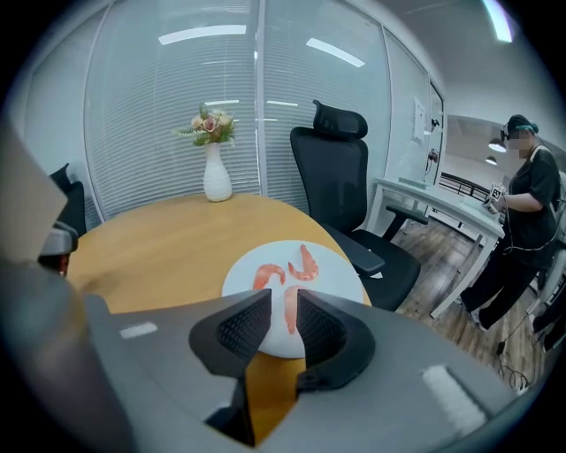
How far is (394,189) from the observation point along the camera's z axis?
862 millimetres

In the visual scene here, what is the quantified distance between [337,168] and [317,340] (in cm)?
69.8

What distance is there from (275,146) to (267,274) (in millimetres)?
708

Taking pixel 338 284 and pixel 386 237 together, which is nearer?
pixel 338 284

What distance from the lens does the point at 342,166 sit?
62.8 centimetres

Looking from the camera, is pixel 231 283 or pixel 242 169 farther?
pixel 242 169

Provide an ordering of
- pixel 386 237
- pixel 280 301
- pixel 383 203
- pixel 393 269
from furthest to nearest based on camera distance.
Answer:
pixel 383 203 > pixel 386 237 > pixel 393 269 > pixel 280 301

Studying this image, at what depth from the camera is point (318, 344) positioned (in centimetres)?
7.4

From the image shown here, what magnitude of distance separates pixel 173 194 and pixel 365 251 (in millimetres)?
888

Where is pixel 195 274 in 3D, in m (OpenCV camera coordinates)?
(-0.128, 0.072, 0.164)

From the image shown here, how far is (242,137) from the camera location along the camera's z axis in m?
0.597

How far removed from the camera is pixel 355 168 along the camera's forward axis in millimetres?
663

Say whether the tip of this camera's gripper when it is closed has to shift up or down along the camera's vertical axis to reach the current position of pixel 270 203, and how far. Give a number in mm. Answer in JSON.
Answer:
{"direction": "up", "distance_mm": 123}

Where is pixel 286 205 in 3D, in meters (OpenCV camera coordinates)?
(0.008, -0.057, 0.399)

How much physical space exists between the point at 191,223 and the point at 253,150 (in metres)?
0.519

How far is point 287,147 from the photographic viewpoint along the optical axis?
689mm

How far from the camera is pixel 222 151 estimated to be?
59.7 centimetres

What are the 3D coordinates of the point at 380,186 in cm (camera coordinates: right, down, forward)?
(82.6, -33.0, 97.8)

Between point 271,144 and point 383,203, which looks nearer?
point 271,144

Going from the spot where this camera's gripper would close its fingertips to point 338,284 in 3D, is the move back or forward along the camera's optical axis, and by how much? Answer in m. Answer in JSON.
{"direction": "forward", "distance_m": 0.031}

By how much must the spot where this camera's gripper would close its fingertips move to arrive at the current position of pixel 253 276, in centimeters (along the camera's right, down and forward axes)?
(-3.0, 1.0, 4.7)

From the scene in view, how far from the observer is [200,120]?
29.8cm

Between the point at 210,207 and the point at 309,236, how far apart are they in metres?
0.338

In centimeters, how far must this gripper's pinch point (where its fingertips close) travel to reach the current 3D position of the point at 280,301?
3.2

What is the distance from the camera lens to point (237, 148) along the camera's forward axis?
0.613 m

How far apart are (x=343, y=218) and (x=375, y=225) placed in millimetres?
735

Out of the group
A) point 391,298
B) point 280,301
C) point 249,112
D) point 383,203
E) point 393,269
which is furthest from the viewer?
point 383,203
